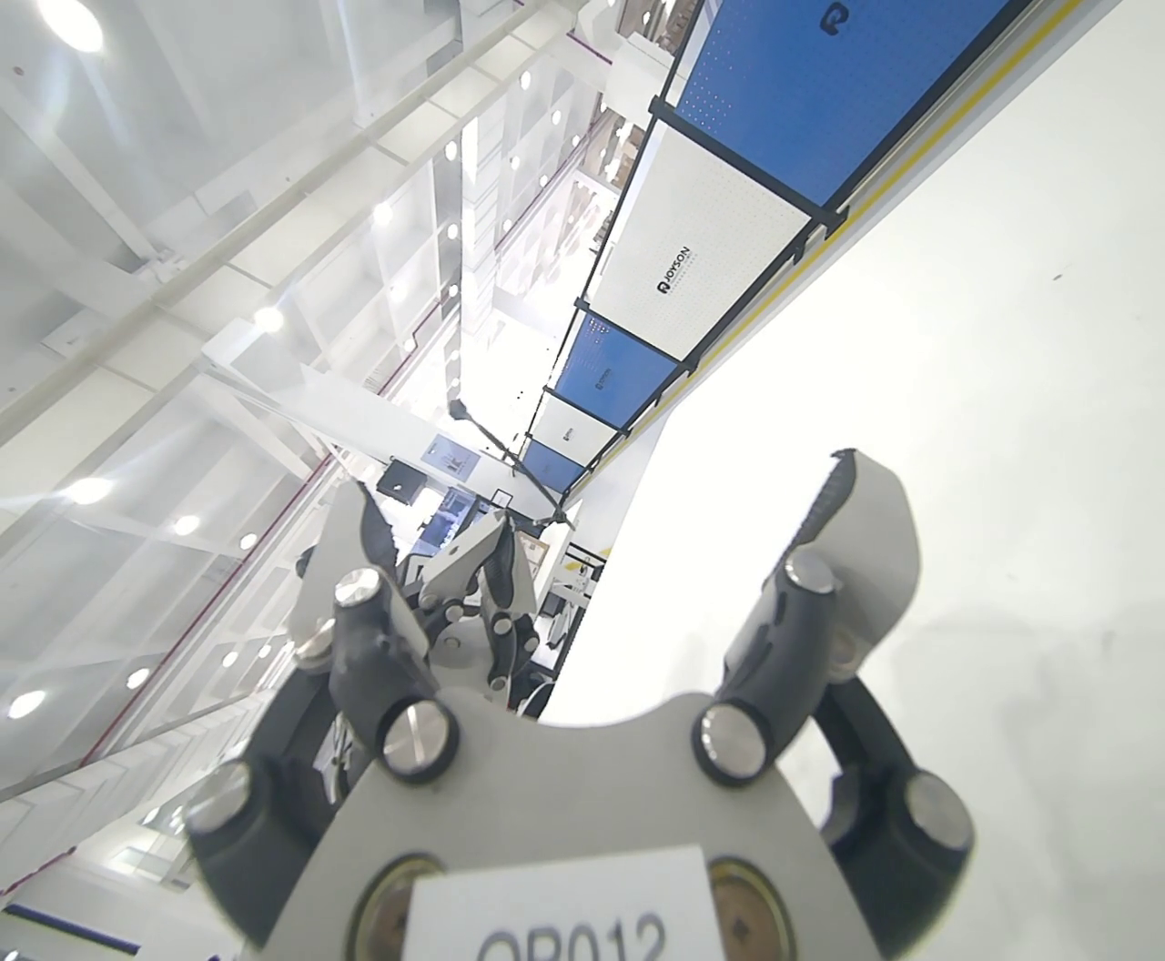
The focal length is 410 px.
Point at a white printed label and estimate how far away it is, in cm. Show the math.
Location: (644, 905)
Endpoints: (410, 903), (712, 903)
Size in pixels = 712 - 410 = 302 px
True size ~ 3.4 cm
Depth = focal length * true size / size in pixels = 410 * 3.4 / 302 = 4.6 cm
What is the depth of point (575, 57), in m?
4.499
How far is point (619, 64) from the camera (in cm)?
431.6
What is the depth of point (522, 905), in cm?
4.5
